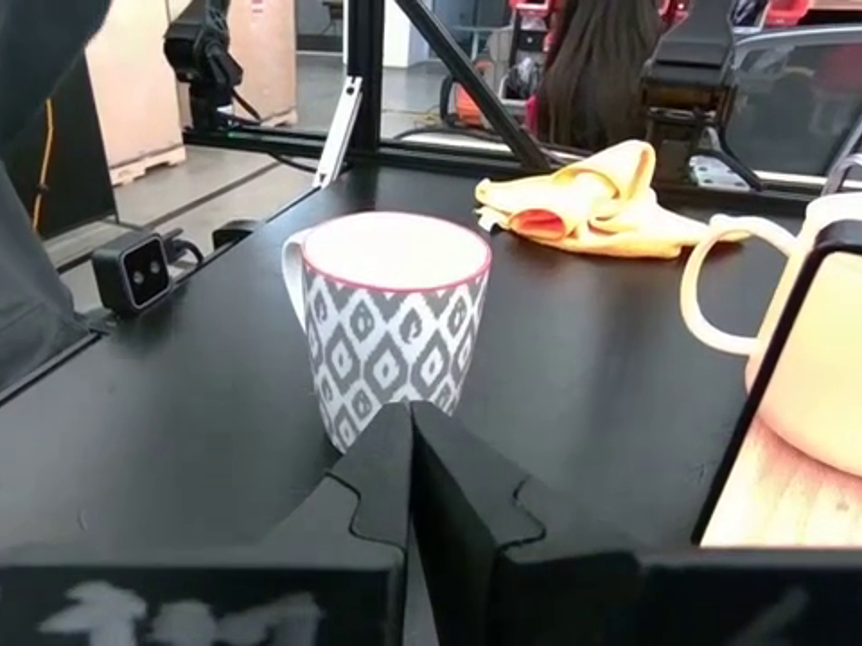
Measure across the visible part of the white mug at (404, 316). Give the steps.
True size: about 8.1 cm
Edges: (307, 344), (482, 295)
Apparent size = sqrt((482 - 307)^2 + (344 - 295)^2) = 182 px
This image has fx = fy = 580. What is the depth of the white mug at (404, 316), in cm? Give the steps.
Distance from the camera = focal length * true size / apparent size = 580 * 8.1 / 182 = 25.8 cm
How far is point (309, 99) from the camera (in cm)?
437.3
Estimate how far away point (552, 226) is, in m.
0.527
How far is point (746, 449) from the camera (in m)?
0.239
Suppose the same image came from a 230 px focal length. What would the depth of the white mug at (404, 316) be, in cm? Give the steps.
Distance from the camera = focal length * true size / apparent size = 230 * 8.1 / 182 = 10.2 cm
